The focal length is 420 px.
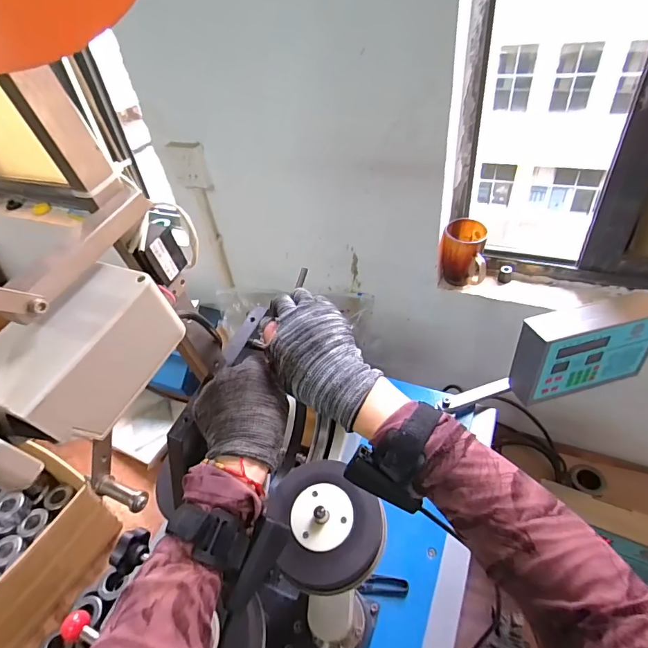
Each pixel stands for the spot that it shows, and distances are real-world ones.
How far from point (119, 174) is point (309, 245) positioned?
0.651 m

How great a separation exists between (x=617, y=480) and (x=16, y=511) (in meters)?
1.262

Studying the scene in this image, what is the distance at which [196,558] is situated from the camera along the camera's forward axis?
0.979 feet

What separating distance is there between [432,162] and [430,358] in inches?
17.80

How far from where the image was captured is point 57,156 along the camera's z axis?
246 mm

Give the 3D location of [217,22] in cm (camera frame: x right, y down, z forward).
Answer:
(-19.0, -53.9, 73.7)

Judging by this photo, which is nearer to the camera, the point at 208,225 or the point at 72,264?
the point at 72,264

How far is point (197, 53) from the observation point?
0.781 m

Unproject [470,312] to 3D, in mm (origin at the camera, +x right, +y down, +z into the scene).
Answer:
(295, -24, 834)

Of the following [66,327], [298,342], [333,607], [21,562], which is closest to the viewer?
[66,327]

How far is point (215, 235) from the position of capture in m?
1.003

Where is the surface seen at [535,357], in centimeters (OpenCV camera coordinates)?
(32.9, 5.2, 64.3)

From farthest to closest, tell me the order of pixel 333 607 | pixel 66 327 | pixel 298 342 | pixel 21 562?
pixel 21 562 > pixel 333 607 > pixel 298 342 > pixel 66 327

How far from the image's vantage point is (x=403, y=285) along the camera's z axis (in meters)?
0.875

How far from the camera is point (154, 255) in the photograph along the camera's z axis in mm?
300

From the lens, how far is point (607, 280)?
0.764 metres

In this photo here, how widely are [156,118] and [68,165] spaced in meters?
0.734

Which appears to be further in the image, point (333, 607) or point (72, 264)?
point (333, 607)

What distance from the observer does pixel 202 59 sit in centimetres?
78.5

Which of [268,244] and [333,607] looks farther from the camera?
[268,244]

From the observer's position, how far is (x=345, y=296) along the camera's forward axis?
3.167 ft

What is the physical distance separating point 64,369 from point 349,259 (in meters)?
0.717

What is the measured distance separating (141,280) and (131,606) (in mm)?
216
